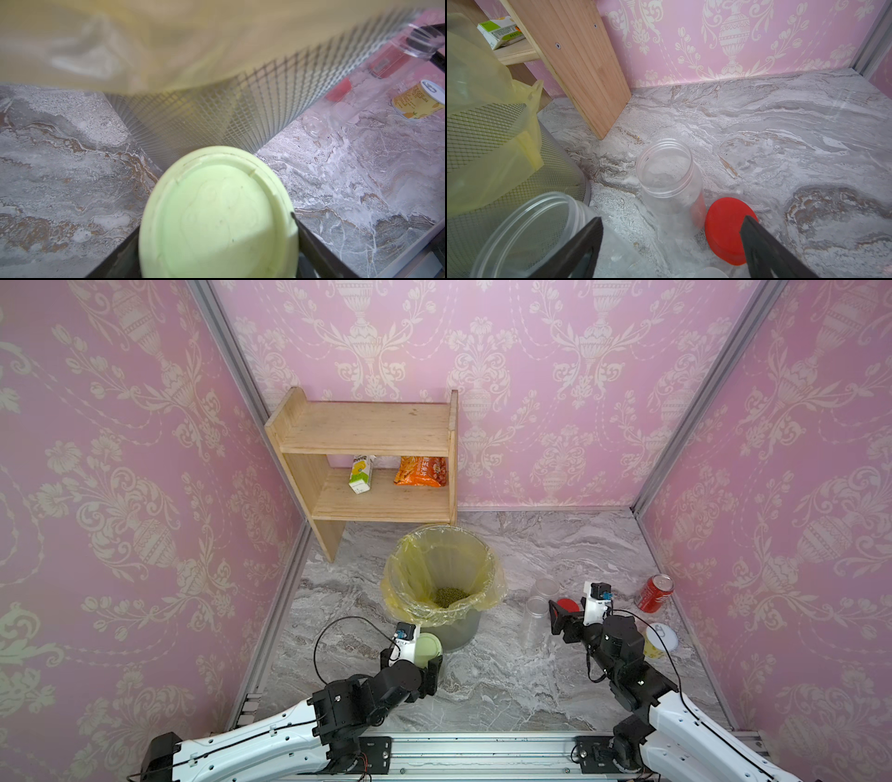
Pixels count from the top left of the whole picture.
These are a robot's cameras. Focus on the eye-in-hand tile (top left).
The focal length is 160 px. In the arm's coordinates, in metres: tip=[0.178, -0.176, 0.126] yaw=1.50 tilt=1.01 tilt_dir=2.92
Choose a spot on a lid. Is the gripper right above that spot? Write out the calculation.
Lid: pixel (216, 211)
Where the gripper would land: (221, 224)
Error right in the image ≈ -0.007 m
Error up in the image ≈ 0.004 m
Image right, in the arm's axes = (cos(yaw), sin(yaw)) = (cos(1.50), sin(1.50)) = (0.071, 0.997)
Image up, in the arm's axes = (-sin(yaw), cos(yaw)) = (-0.997, 0.071)
Move = error right × image right + error up × image up = -0.007 × (0.071, 0.997) + 0.004 × (-0.997, 0.071) = (-0.004, -0.007) m
New position = tip + move = (0.178, -0.176) + (-0.004, -0.007) = (0.174, -0.183) m
Distance to move = √((-0.004)² + (-0.007)²) = 0.008 m
Lined up (within 0.02 m)? 0.008 < 0.02, so yes
